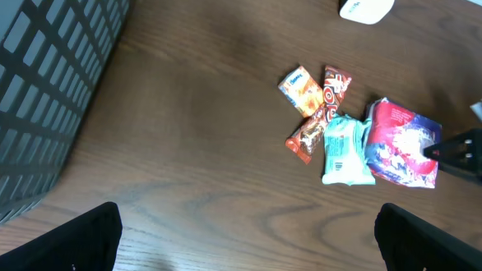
<question>how far forward must the claw go to be level with the teal packet at pixel (347, 171)
Reply in plain English.</question>
<answer>Approx. 0.283 m.</answer>
<question>For the teal packet at pixel (347, 171), what's the left/right correction for the gripper? Reply in plain English.</question>
<answer>0.162 m right, more or less.</answer>
